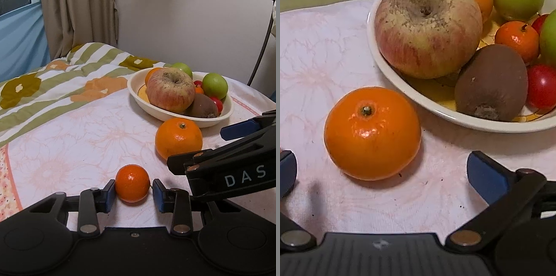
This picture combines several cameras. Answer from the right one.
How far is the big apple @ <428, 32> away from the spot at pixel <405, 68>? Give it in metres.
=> 0.029 metres
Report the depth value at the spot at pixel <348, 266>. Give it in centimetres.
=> 5.3 centimetres
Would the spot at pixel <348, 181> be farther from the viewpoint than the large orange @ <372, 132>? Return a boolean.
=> True
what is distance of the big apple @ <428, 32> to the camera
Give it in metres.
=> 0.159 metres
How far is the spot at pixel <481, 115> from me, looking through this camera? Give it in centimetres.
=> 17.7 centimetres
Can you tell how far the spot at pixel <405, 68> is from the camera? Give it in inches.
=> 7.0 inches
